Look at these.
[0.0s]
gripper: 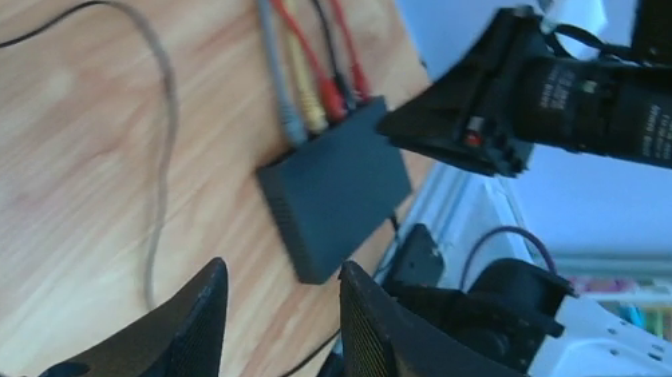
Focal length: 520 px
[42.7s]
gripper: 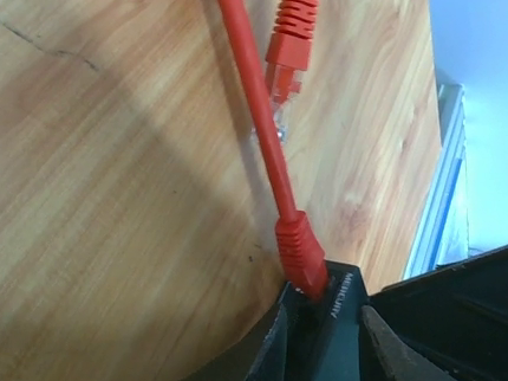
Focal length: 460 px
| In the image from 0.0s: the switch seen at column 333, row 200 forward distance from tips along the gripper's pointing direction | 7.6 inches |
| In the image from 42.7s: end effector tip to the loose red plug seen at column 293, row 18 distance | 3.4 inches |
